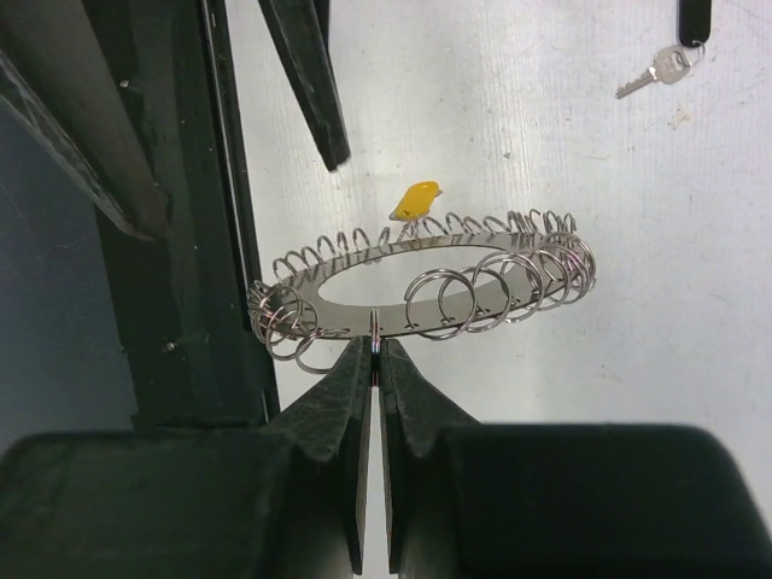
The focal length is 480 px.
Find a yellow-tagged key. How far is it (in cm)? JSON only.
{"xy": [416, 200], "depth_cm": 39.6}
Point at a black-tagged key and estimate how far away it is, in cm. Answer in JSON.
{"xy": [694, 22], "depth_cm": 33.9}
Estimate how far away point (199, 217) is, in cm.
43.1
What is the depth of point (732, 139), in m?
0.351
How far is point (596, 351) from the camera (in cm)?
39.4
